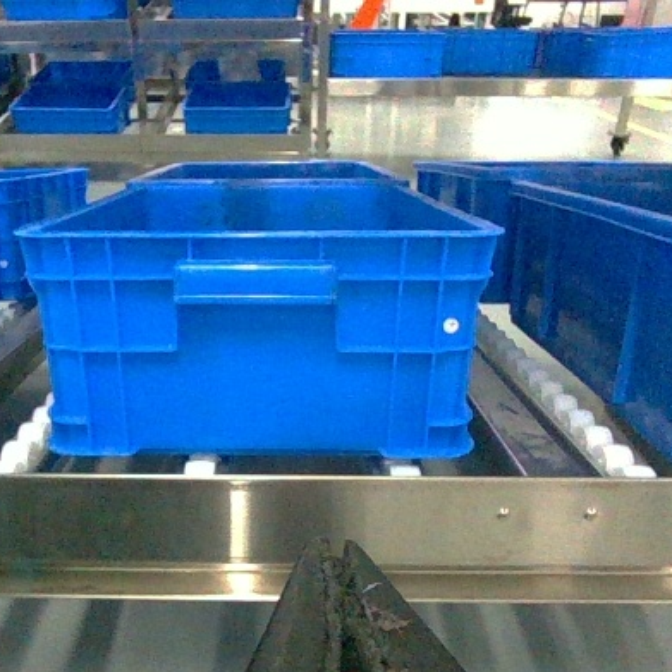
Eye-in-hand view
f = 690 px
- the blue crate located at column 224, row 317 left/right of gripper: left
- jaw tips to the blue crate located at column 224, row 317 forward along the gripper's axis: 36.3 cm
